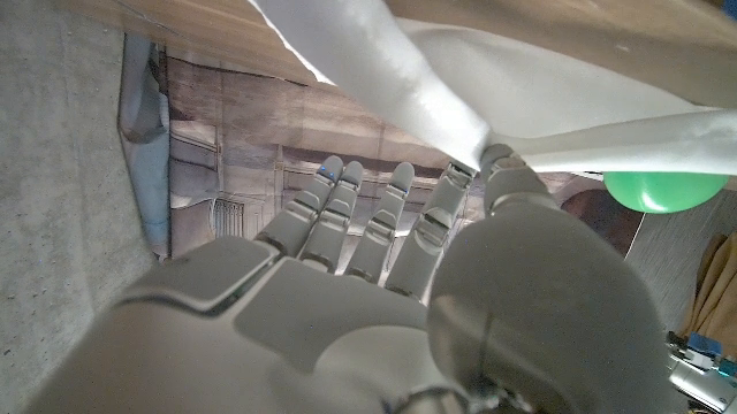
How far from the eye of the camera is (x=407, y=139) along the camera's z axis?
32.03 inches

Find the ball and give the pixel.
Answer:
(661, 189)

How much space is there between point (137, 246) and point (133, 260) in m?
0.038

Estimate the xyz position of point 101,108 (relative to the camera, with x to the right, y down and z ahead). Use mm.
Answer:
(-611, -224, 576)

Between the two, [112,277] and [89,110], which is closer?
[89,110]

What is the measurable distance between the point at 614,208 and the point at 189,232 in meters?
1.555

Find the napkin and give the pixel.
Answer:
[380, 69]

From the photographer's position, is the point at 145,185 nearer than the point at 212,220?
Yes

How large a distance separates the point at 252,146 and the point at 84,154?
0.345 m

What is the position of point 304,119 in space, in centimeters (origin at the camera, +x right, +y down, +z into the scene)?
(-20.2, -26.5, 75.4)

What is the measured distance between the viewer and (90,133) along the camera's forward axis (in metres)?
0.558

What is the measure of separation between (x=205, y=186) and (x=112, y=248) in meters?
0.262

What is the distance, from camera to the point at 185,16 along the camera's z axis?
0.974 feet

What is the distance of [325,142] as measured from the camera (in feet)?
2.548

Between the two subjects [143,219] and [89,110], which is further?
[143,219]

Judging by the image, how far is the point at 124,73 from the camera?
0.617 meters

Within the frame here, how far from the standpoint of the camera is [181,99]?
68.7cm

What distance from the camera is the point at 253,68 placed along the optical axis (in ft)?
2.137

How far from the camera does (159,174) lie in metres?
0.705
